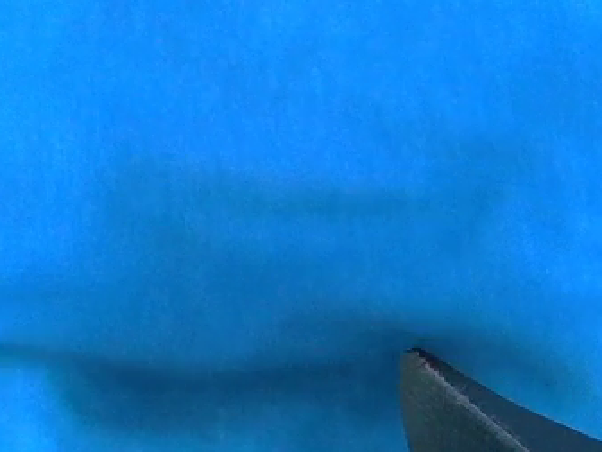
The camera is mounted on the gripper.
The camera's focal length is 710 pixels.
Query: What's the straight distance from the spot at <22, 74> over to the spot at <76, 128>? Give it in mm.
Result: 16
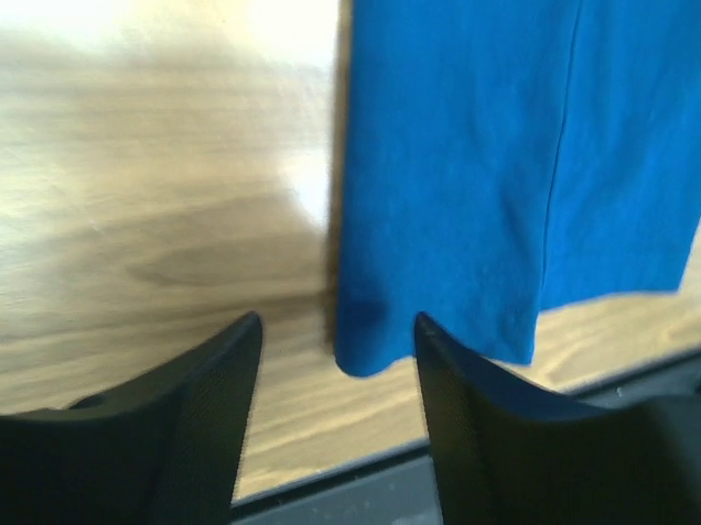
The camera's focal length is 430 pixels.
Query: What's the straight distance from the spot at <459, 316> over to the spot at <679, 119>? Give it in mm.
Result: 138
